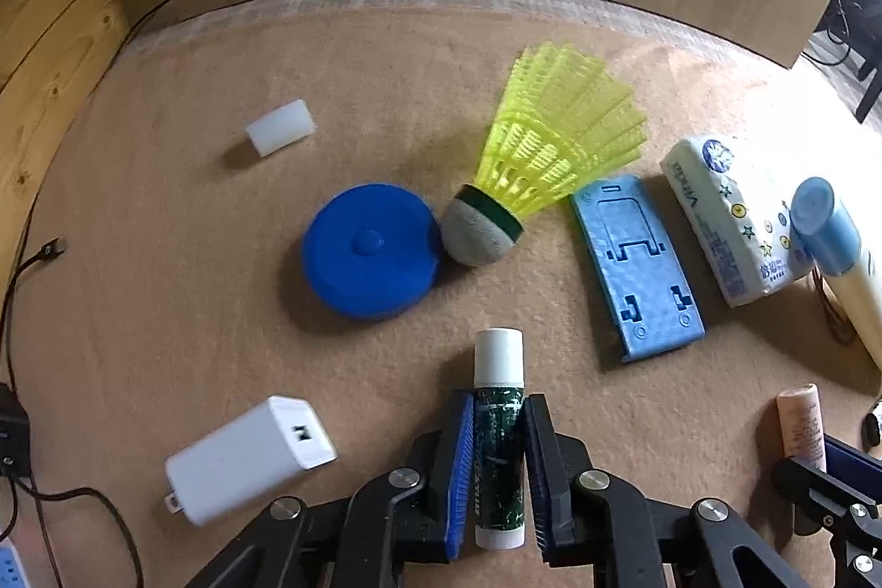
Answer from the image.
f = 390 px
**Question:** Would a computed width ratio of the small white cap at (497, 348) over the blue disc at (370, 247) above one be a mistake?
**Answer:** yes

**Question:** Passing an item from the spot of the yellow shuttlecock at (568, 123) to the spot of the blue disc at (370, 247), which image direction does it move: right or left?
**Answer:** left

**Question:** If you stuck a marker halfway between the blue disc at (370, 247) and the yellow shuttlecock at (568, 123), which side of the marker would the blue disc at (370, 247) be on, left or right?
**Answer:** left

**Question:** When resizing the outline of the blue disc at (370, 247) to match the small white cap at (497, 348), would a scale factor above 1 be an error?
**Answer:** yes

